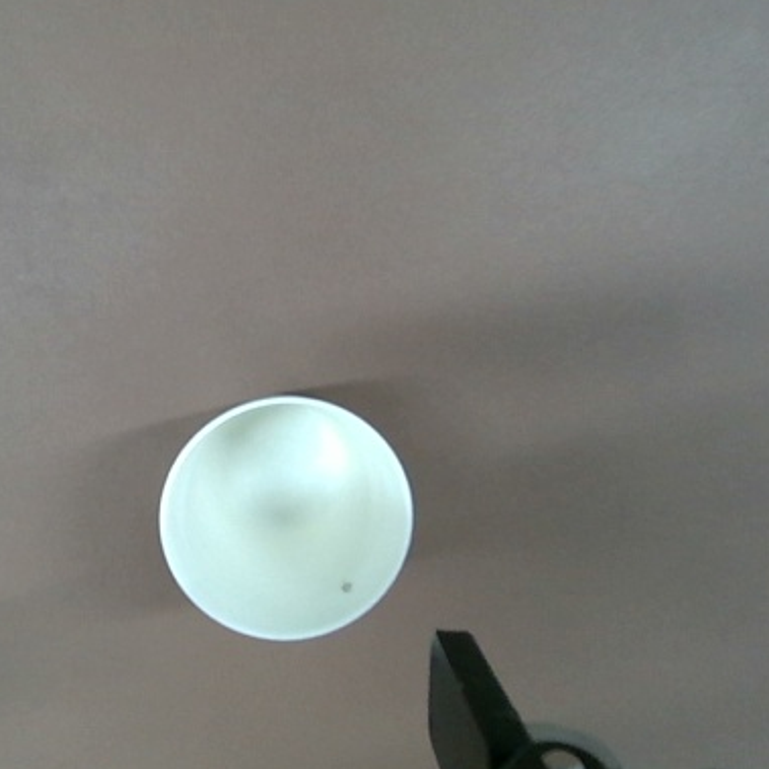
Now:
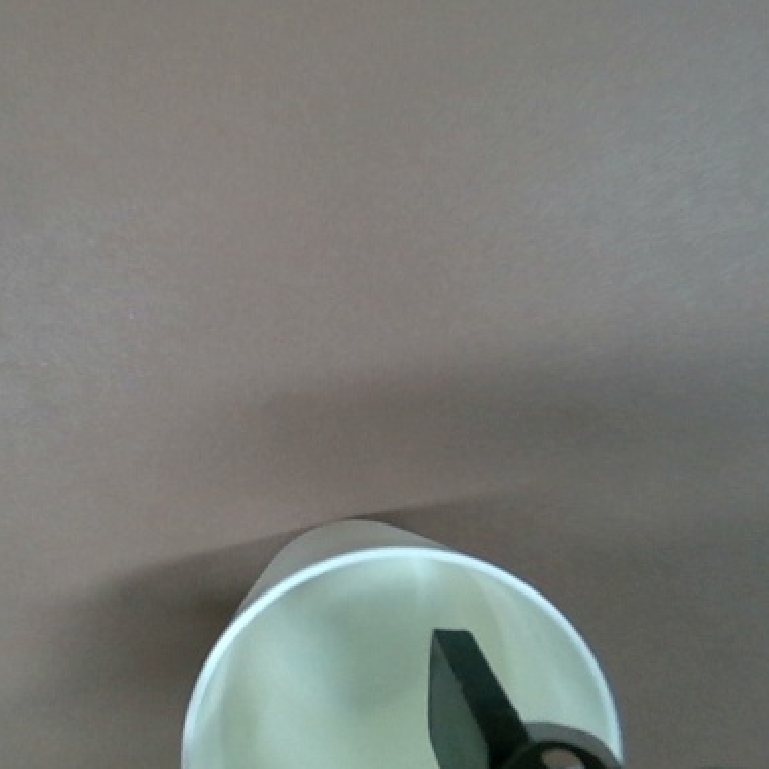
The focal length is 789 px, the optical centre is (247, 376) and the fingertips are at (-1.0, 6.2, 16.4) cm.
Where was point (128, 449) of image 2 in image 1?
[122, 346]
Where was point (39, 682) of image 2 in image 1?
[59, 507]
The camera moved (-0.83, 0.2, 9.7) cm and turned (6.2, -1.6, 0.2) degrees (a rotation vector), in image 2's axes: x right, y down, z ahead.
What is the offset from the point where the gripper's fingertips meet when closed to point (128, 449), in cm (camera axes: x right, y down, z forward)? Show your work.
Same point in image 1: (122, 346)
Lens distortion: small
With the camera's turn undone = (122, 346) rotated by (-6.2, 1.6, -0.2) degrees = (144, 432)
Shift in y = 432 - 449 = -17 px
Pixels from centre = 432 - 376 = 56 px
Depth = (focal length * move down - pixels from centre * move ahead) / shift = (789 * 0.2 - 56 * 9.7) / (-17) = (157.8 - 543.2) / (-17) = -385.4 / (-17) = 22.7 cm
Right of the camera = (x - centre x) * depth / focal length = (128 - 247) * 22.7 / 789 = -3.4 cm
Down from the camera = (y - centre y) * depth / focal length = (449 - 376) * 22.7 / 789 = 2.1 cm
From the fingertips = (right, down, depth) - fingertips = (-3.4, 2.1, 22.7) - (-1.0, 6.2, 16.4) = (-2.4, -4.1, 6.3) cm
Would the fingertips close on that exact spot? no
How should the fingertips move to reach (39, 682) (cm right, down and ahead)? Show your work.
Same point in image 1: (59, 507)
Lens distortion: small
With the camera's turn undone = (59, 507) rotated by (-6.2, 1.6, -0.2) degrees = (79, 596)
Shift in y = 596 - 682 = -86 px
Pixels from centre = 596 - 376 = 220 px
Depth = (focal length * move down - pixels from centre * move ahead) / shift = (789 * 0.2 - 220 * 9.7) / (-86) = (157.8 - 2134) / (-86) = -1976.2 / (-86) = 23.0 cm
Right of the camera = (x - centre x) * depth / focal length = (39 - 247) * 23.0 / 789 = -6.1 cm
Down from the camera = (y - centre y) * depth / focal length = (682 - 376) * 23.0 / 789 = 8.9 cm
From the fingertips = (right, down, depth) - fingertips = (-6.1, 8.9, 23.0) - (-1.0, 6.2, 16.4) = (-5.1, 2.7, 6.6) cm
Would the fingertips close on that exact spot? no
